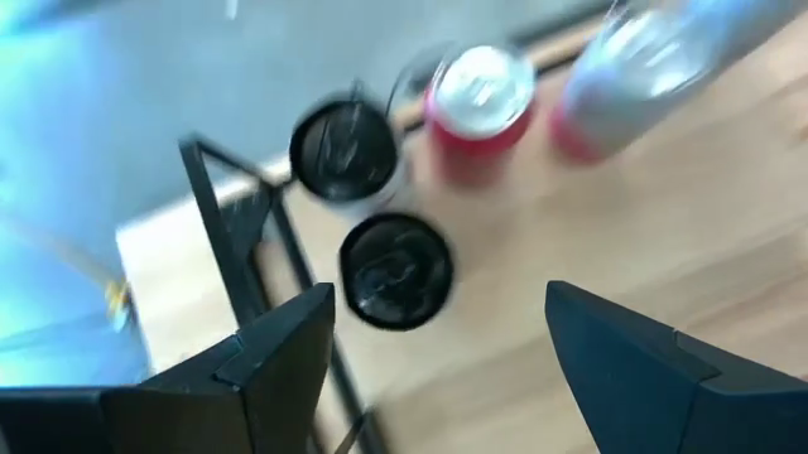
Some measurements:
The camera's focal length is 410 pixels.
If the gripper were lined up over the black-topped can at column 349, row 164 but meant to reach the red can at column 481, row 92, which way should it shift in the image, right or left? Right.
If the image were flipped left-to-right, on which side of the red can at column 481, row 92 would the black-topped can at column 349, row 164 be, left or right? Right.
